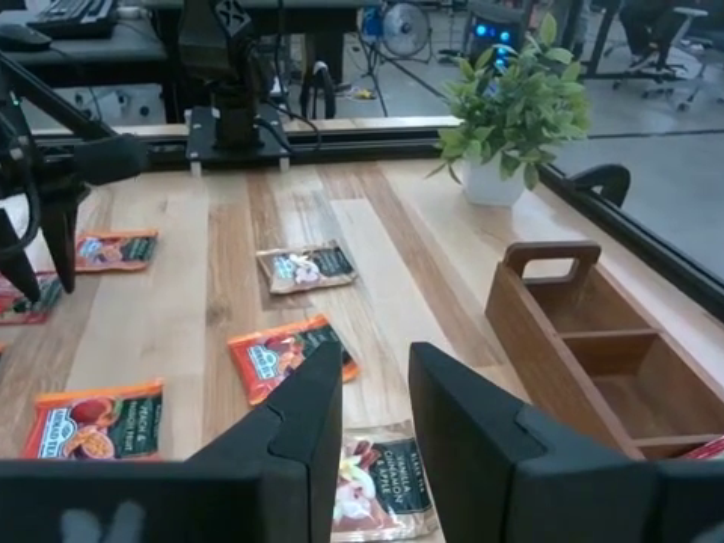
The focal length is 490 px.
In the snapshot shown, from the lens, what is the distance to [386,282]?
0.422 m

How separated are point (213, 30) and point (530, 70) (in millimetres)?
321

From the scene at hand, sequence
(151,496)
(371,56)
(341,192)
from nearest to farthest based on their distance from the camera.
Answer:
(151,496) < (341,192) < (371,56)

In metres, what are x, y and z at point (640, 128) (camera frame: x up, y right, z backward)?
(0.974, 1.896, -3.466)

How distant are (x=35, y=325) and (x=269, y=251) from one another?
196mm

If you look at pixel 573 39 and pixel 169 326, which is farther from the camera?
pixel 573 39

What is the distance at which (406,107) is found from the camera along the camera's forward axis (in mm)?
3509

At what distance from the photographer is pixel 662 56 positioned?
4053mm

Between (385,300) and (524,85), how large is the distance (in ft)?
0.815

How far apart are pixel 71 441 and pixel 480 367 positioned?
0.857ft

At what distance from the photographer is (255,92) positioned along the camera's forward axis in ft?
1.864

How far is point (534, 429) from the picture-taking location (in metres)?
0.068

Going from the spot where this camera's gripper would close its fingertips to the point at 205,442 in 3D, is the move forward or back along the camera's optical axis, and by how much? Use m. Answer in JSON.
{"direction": "forward", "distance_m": 0.168}

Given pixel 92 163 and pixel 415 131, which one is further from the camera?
pixel 415 131

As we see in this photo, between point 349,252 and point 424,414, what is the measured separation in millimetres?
370

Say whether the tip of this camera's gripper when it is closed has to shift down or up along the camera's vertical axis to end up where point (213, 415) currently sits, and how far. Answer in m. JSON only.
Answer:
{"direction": "down", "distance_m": 0.069}

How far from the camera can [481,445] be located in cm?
6.9

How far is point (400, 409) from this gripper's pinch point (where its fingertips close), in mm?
213

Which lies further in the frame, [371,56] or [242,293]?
[371,56]

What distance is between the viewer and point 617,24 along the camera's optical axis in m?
4.337

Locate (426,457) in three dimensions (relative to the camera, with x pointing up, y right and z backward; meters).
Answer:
(-0.035, 0.012, -0.094)

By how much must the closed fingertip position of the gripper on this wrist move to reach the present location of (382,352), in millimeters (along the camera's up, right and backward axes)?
(-39, 11, -242)

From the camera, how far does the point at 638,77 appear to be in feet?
14.282

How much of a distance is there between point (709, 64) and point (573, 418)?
192.76 inches

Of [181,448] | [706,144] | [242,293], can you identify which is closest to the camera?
[181,448]

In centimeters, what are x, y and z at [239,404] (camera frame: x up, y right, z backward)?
(-8.4, -7.7, -30.1)

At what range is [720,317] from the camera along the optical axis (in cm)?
41.3
